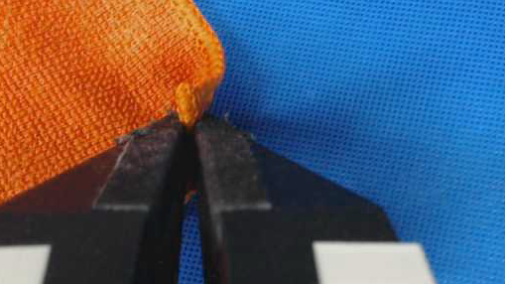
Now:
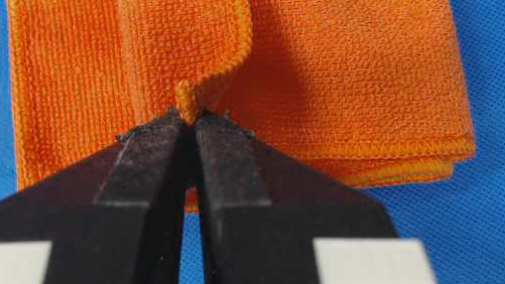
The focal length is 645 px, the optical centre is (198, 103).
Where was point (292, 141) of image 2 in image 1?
out of view
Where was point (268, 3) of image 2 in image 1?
out of view
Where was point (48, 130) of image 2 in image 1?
out of view
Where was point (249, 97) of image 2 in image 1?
out of view
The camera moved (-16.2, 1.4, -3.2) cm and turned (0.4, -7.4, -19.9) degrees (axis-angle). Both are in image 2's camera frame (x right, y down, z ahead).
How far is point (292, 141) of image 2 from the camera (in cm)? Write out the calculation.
Same point in image 1: out of view, so can't triangulate
Depth ≈ 19.1 cm
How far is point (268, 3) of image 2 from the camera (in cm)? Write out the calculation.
Same point in image 1: out of view, so can't triangulate
Depth ≈ 19.6 cm
